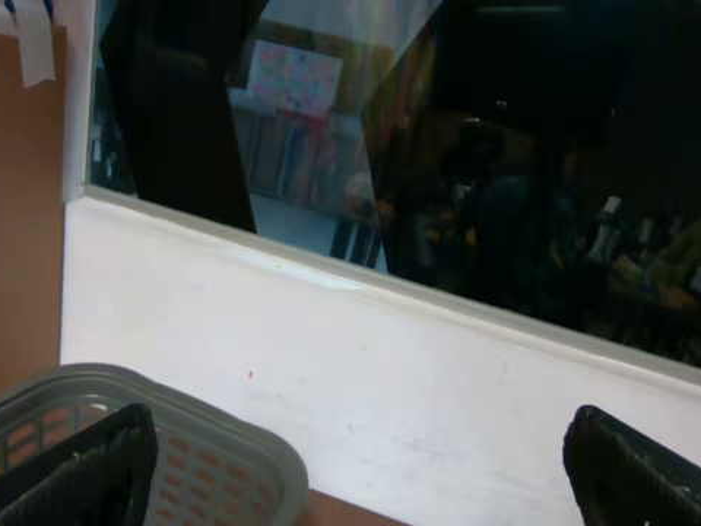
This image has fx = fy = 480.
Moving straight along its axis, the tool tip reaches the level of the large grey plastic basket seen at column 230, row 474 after ten inches.
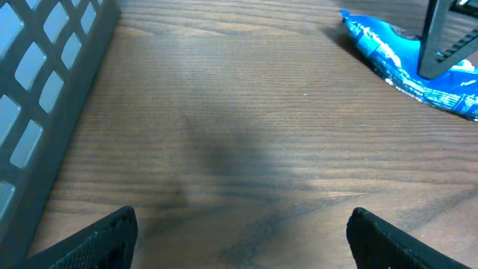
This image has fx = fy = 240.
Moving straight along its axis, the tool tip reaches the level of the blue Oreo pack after seven inches.
